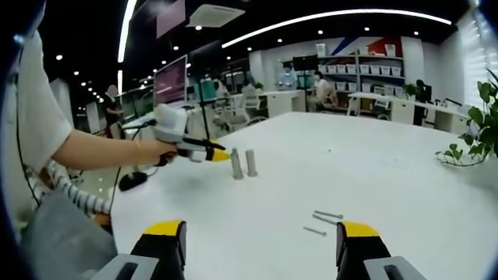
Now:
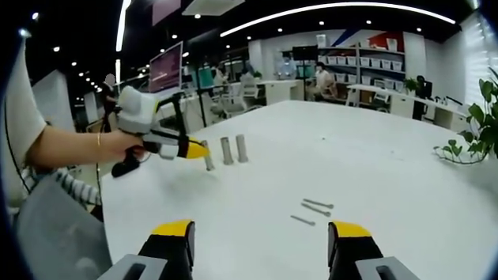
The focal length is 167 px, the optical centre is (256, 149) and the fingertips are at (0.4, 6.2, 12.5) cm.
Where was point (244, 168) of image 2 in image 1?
[254, 182]
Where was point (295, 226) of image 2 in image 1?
[305, 238]
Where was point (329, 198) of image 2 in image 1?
[338, 209]
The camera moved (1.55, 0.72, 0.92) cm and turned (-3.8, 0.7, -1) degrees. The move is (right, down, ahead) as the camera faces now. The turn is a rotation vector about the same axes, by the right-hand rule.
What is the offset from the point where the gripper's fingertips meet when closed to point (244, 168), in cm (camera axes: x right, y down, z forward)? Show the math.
In image 1: (254, 182)
Lens distortion: small
Corrected for the turn = (254, 182) rotated by (3.8, -0.7, 1) degrees = (252, 171)
Disparity in x = 252 - 244 = 8 px, too small to triangulate
Estimated depth: about 37.8 cm
Right of the camera = (x - centre x) * depth / focal length = (244 - 256) * 37.8 / 167 = -2.7 cm
Down from the camera = (y - centre y) * depth / focal length = (168 - 149) * 37.8 / 167 = 4.3 cm
From the fingertips = (right, down, depth) - fingertips = (-2.7, 4.3, 37.8) - (0.4, 6.2, 12.5) = (-3.1, -1.9, 25.3) cm
Would closing now pinch that exact spot? no
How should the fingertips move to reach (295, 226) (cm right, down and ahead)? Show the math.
In image 1: (305, 238)
Lens distortion: too large to triangulate
Estimated depth: about 21.6 cm
Right of the camera: about 5.5 cm
Down from the camera: about 11.0 cm
From the fingertips = (right, down, depth) - fingertips = (5.5, 11.0, 21.6) - (0.4, 6.2, 12.5) = (5.1, 4.8, 9.1) cm
Would closing now pinch that exact spot? no
